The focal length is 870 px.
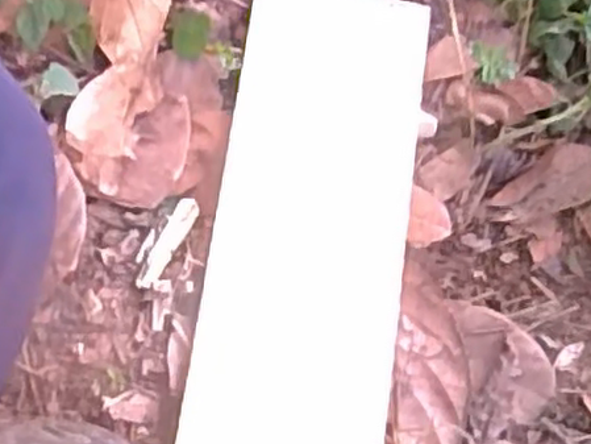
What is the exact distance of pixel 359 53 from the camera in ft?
1.781

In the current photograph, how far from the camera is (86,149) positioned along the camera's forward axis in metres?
0.513

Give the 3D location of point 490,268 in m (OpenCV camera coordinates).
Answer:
(0.115, 0.027, 0.510)

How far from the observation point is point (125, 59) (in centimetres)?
53.3

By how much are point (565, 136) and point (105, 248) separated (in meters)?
0.282

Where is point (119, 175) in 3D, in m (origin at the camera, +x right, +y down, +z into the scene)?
(-0.103, -0.027, 0.510)

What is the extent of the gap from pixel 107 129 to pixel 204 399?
0.169 meters

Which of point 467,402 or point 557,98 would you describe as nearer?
point 467,402

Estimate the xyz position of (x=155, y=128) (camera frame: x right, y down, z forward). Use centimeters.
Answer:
(-8.2, -5.5, 51.9)

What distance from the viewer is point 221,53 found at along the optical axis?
0.524 metres

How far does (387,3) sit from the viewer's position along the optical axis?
54.9 centimetres

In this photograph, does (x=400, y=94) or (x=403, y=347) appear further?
(x=400, y=94)

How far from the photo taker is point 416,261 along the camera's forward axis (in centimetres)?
49.9

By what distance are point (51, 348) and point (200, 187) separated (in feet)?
0.410

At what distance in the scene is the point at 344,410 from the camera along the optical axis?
0.476m

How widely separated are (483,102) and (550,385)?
17.7cm

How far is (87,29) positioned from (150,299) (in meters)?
0.169

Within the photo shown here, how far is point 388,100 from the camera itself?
53.5 cm

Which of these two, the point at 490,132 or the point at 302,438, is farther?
the point at 490,132

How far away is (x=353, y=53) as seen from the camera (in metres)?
0.544

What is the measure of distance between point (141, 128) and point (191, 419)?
0.570 ft
